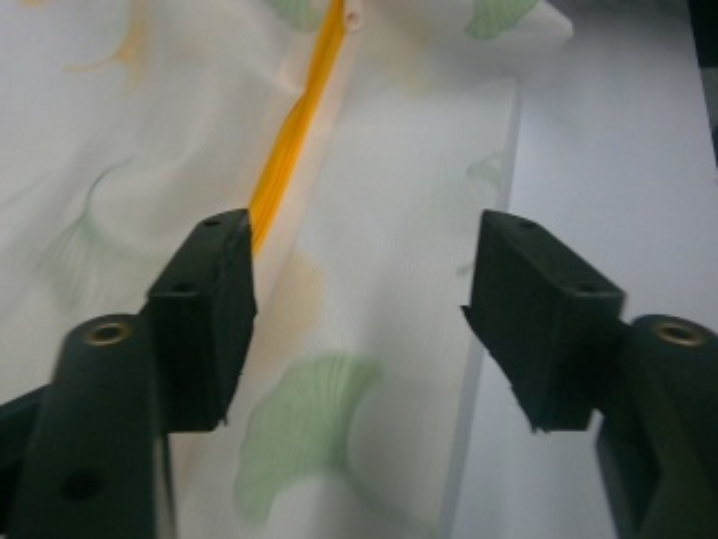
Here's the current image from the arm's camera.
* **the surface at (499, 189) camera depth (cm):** 21.2
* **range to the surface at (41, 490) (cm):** 4.7
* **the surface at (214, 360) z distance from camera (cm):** 8.2
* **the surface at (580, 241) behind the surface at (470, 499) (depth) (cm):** 5.3
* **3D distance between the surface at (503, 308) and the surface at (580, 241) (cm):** 11.6
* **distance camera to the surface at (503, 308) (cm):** 10.0
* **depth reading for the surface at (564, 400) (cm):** 8.6
